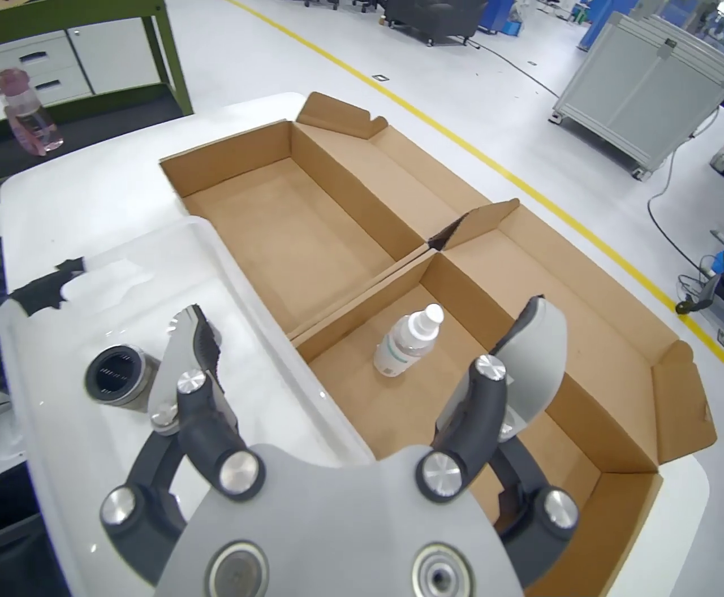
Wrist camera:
From where this photo was taken, how far away is the white spray bottle @ (x=407, y=340)?
[A] 6.1 in
[B] 9.0 in
B
please estimate depth for point (x=621, y=104)
[A] 31.0 in
[B] 297.1 in
[C] 65.8 in
[D] 139.8 in
C
Tell me if point (x=185, y=199) is beyond 40 in from the camera.
[A] No
[B] Yes
A
Which is closest to the camera between point (x=429, y=122) and point (x=594, y=251)?
[A] point (x=594, y=251)
[B] point (x=429, y=122)
A
Please tell me the depth of point (x=388, y=315) as seen from the camera.
[A] 7.9 in
[B] 13.7 in
B
Has point (x=512, y=233) got more than 40 in of space between it and the camera?
[A] No
[B] Yes
A
Give an estimate of the distance between the white spray bottle @ (x=407, y=340) and point (x=621, y=104).
[A] 64.6 in
[B] 175.7 in
[C] 106.5 in
C
